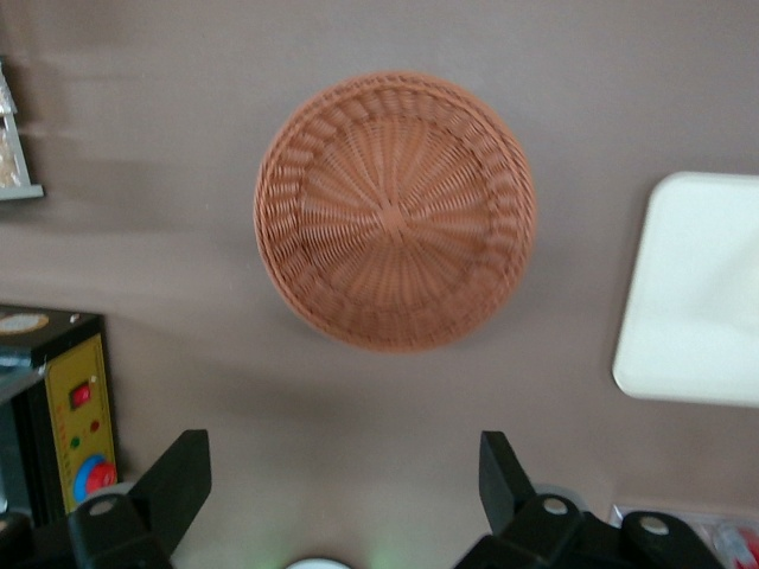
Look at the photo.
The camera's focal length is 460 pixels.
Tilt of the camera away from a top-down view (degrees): 15
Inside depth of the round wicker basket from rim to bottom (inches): 2
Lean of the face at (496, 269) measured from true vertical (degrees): 37
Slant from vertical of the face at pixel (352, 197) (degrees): 89
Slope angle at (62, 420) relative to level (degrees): 90
